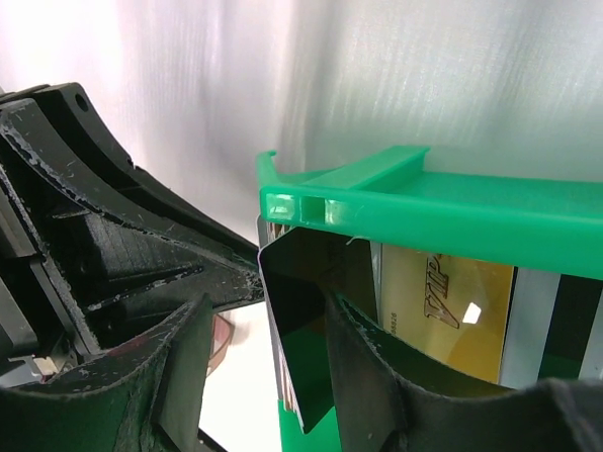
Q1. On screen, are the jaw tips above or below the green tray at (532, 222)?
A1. below

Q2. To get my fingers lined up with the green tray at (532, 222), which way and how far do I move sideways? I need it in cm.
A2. 5.1 right

